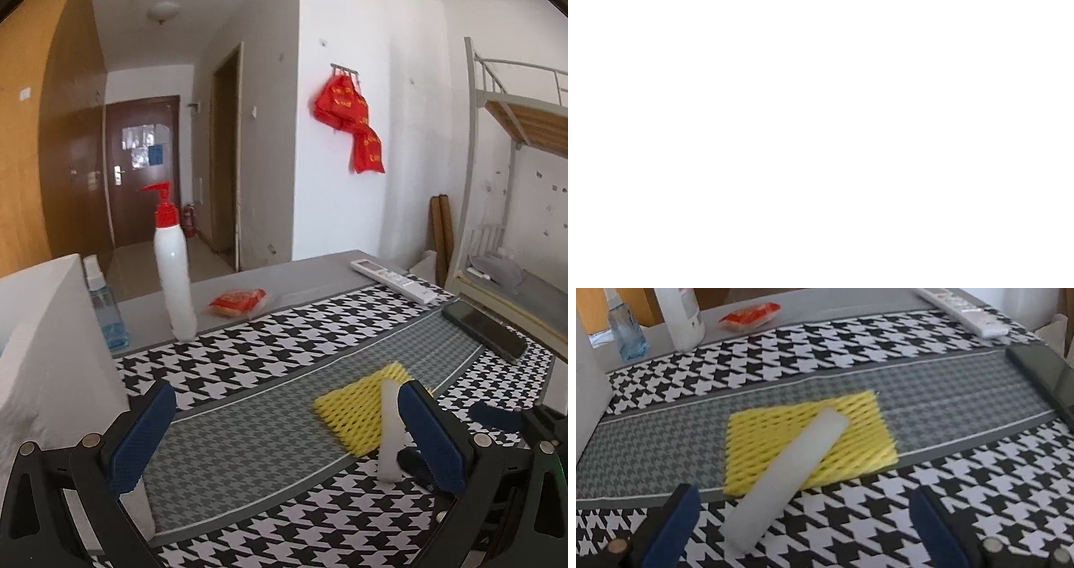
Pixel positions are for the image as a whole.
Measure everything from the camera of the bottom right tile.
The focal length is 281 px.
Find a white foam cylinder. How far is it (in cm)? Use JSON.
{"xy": [788, 478], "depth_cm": 15.6}
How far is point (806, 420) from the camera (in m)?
0.199
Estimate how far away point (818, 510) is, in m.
0.156
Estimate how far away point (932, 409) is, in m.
0.205
